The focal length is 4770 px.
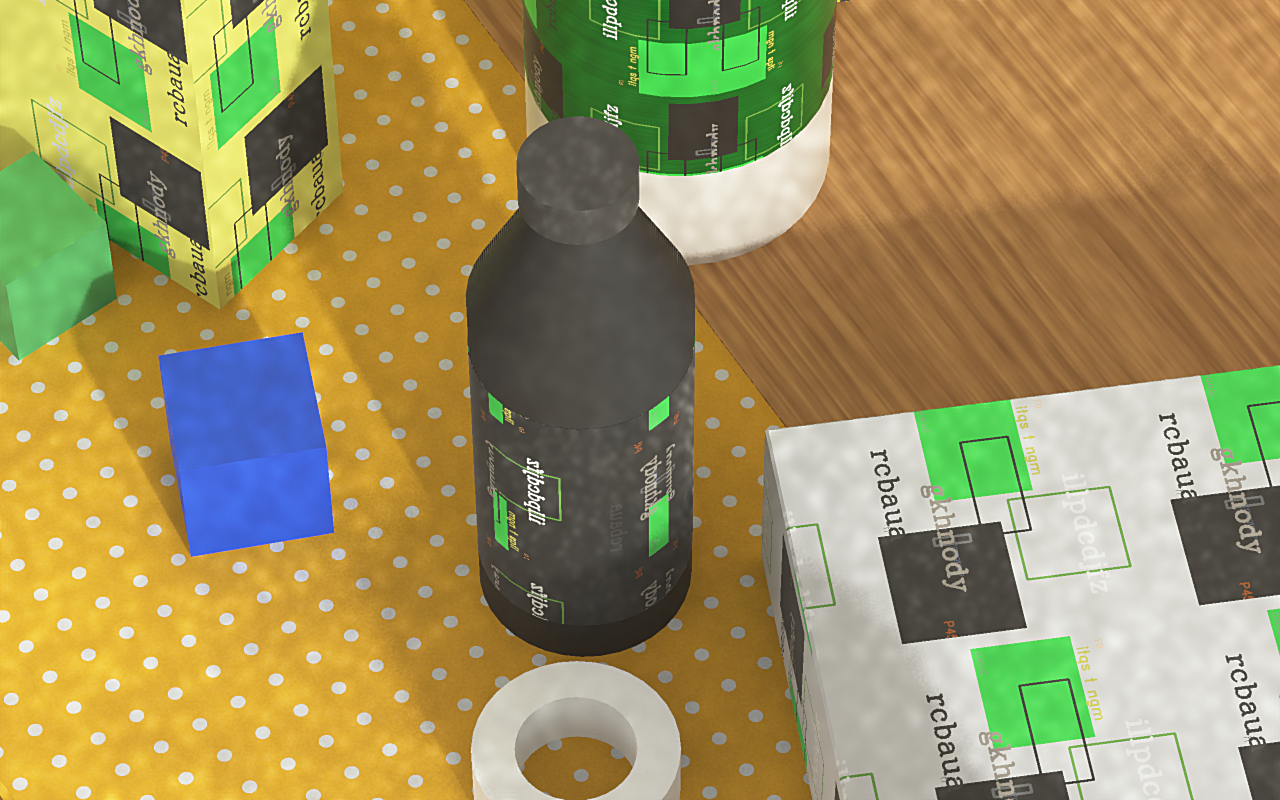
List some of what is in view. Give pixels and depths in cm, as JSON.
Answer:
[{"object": "bottle", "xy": [582, 401], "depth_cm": 119.1}]

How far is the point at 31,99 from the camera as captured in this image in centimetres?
134.0

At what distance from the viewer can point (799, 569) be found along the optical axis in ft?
4.03

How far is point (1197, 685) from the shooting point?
1.21m

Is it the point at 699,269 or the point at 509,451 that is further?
the point at 699,269

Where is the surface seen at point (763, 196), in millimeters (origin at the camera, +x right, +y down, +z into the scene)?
(35, -58, 1348)

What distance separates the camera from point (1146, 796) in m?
1.19

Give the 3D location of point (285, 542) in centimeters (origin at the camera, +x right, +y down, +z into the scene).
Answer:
(-9.7, 3.9, 130.5)

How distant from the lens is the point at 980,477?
1.25m

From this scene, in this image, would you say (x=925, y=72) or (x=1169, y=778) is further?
(x=925, y=72)

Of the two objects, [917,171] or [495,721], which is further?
[917,171]

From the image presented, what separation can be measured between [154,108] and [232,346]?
0.07m

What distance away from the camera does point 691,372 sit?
121.8 centimetres

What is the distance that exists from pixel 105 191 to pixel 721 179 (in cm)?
17.5

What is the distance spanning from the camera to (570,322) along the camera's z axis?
1178 mm

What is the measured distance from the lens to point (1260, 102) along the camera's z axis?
1398mm

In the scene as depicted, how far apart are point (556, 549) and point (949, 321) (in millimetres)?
164

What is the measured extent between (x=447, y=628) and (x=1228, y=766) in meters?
0.22
